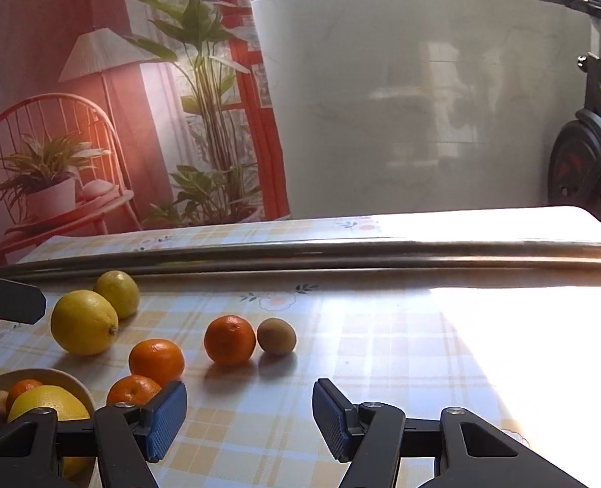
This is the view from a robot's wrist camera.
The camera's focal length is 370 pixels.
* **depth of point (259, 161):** 119 cm
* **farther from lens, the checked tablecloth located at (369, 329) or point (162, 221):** Point (162, 221)
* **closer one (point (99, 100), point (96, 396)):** Point (96, 396)
